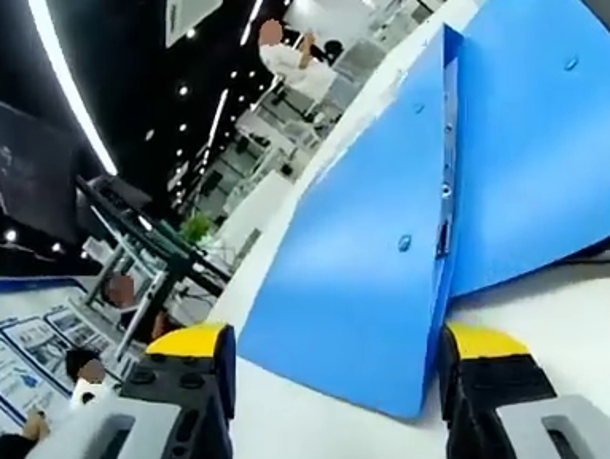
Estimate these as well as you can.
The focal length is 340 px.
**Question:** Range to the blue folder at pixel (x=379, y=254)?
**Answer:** approx. 175 millimetres

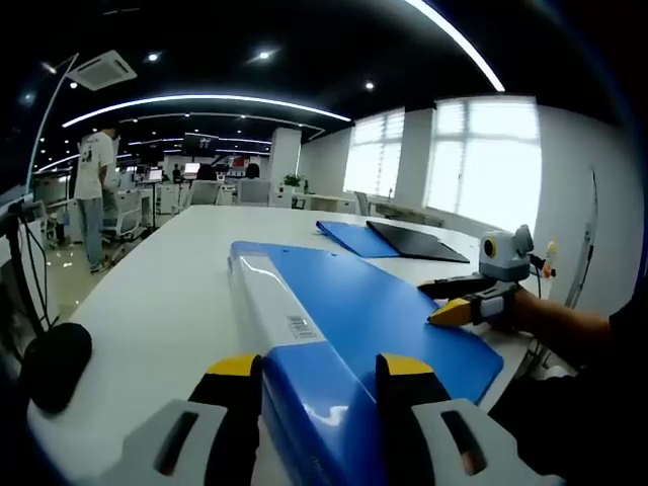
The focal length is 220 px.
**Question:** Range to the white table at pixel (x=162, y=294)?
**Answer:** approx. 210 millimetres

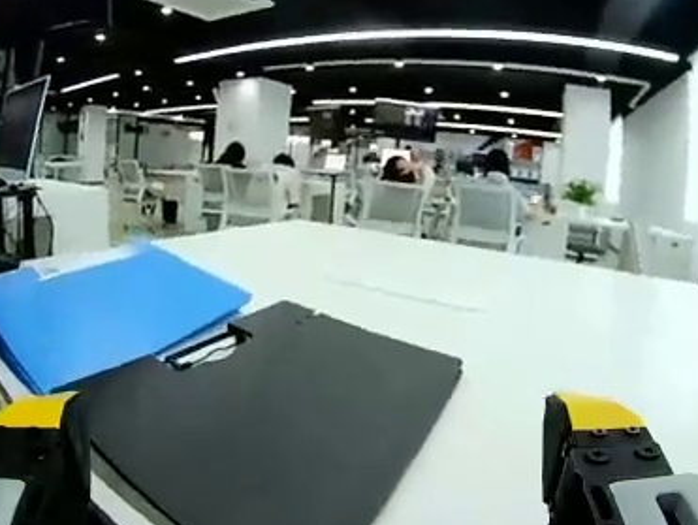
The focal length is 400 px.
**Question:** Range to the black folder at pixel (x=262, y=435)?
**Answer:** approx. 272 millimetres

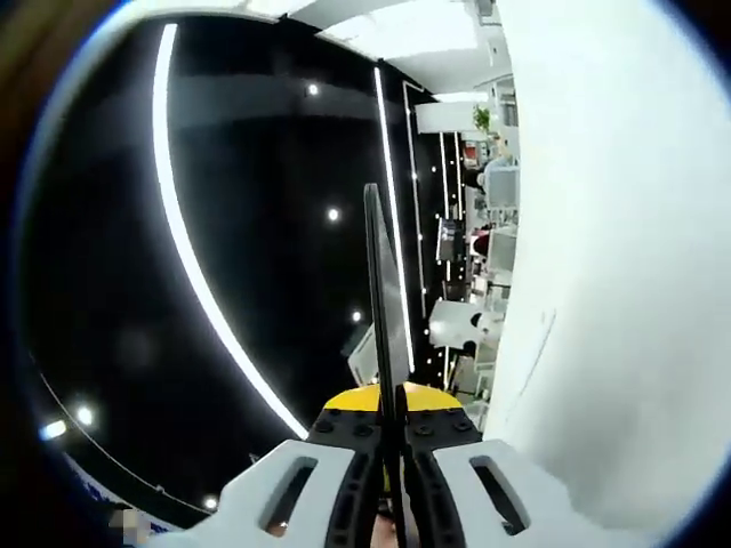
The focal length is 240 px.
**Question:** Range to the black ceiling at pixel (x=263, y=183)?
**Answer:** approx. 2087 millimetres

